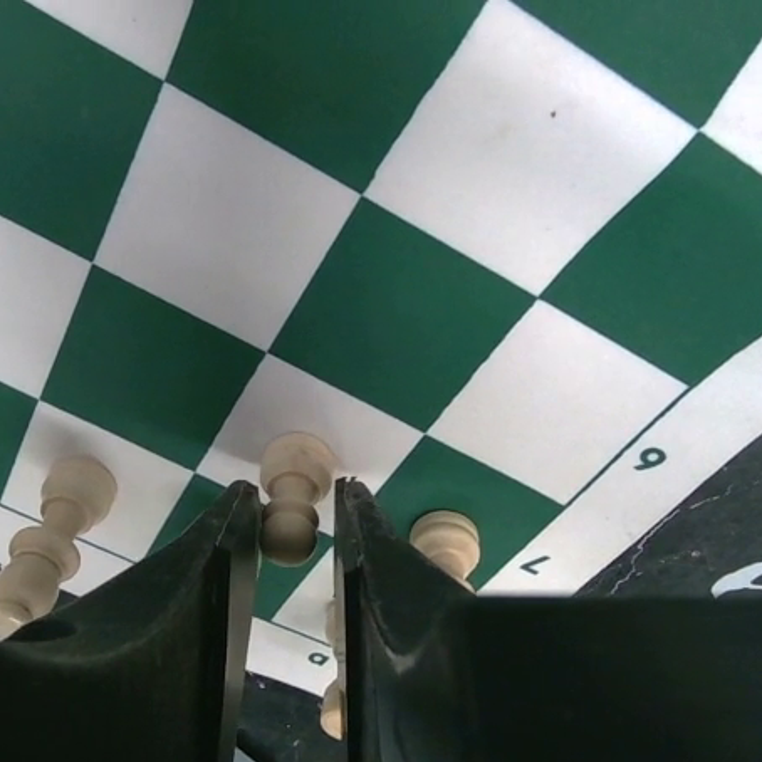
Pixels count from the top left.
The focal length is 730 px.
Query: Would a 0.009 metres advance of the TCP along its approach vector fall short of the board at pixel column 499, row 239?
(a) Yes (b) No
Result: a
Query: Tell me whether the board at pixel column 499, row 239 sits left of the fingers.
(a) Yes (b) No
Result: b
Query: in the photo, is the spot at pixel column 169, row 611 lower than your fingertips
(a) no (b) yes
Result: b
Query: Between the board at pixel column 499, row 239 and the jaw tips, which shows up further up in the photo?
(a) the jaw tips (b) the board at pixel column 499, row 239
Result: b
